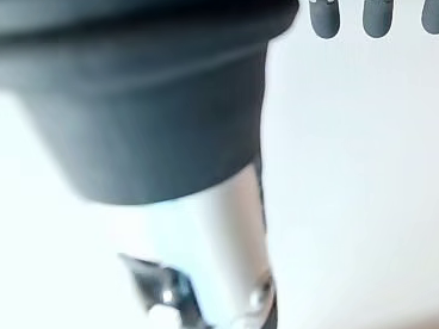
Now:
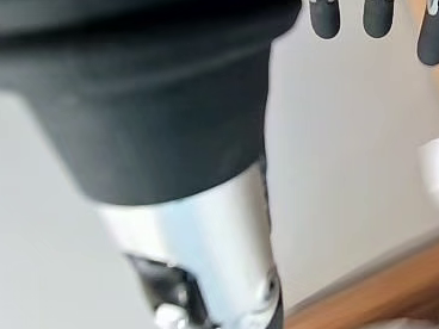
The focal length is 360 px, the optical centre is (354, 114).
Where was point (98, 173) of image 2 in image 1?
on the gripper
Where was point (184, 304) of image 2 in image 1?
on the gripper
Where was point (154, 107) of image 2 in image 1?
on the gripper
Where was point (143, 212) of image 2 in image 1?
on the gripper
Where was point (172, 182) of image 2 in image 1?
on the gripper
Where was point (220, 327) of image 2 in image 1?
on the gripper
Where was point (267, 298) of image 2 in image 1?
on the gripper
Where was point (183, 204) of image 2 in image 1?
on the gripper
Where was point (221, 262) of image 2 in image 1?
on the gripper
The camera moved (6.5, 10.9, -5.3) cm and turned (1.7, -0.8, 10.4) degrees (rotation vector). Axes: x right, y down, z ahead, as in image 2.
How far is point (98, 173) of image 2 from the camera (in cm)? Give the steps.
Match in image 1: it moves with the camera, so can't triangulate
Depth ~ 6.6 cm
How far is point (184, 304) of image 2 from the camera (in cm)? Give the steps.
Match in image 1: it moves with the camera, so can't triangulate
Depth ~ 8.5 cm
